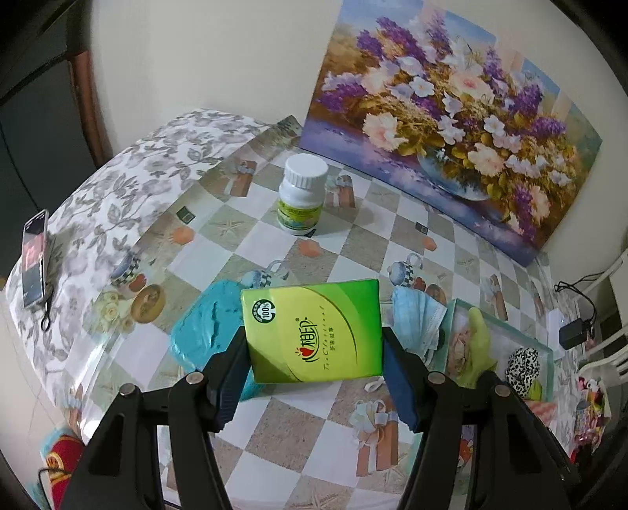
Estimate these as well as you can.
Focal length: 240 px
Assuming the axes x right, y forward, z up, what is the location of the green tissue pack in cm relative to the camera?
(-0.3, 10.1, -2.7)
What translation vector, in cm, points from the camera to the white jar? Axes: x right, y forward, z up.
(-1.3, 26.5, 9.0)
